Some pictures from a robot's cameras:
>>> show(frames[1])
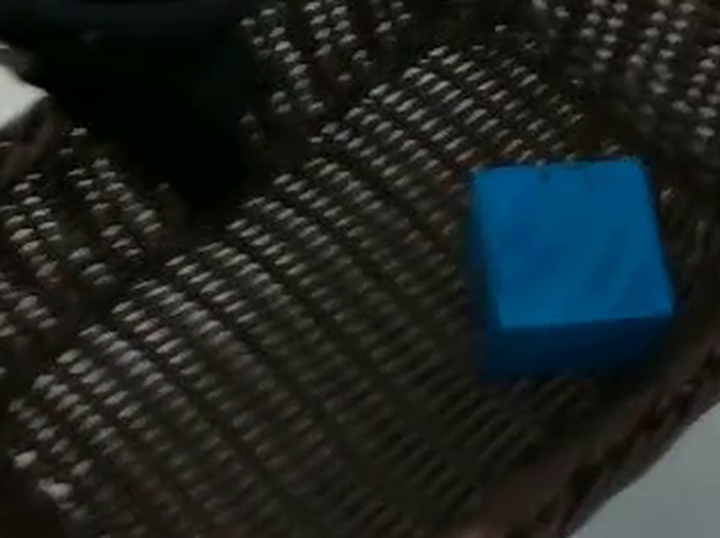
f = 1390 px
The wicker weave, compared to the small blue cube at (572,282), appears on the left side in the image.
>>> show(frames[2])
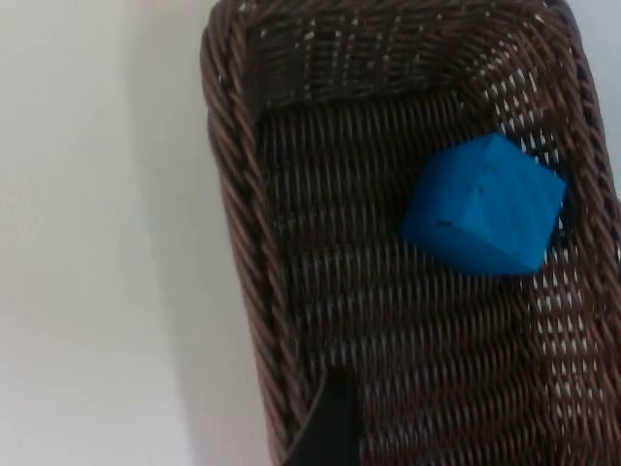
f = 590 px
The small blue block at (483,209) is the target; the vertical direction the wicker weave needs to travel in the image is down.
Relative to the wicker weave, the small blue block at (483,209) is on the right in the image.
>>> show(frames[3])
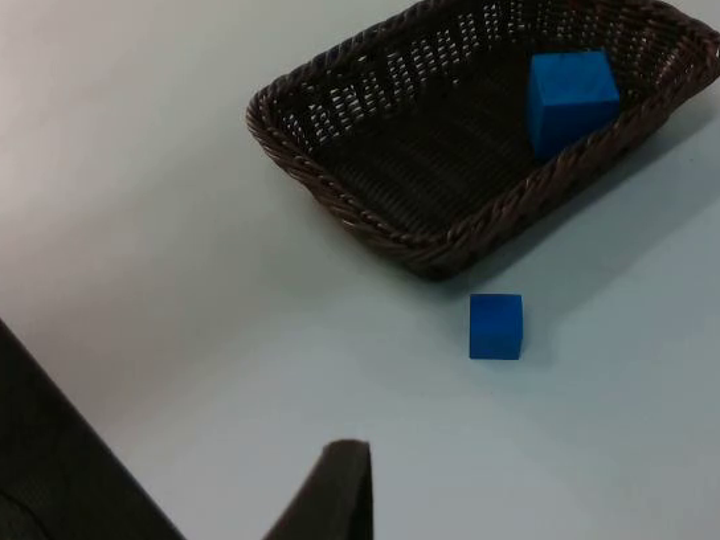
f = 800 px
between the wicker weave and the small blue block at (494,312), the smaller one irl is the small blue block.
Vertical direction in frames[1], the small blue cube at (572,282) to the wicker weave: down.
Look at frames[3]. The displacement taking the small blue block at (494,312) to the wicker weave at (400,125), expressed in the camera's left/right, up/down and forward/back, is 2 in left, 5 in up and 5 in forward.
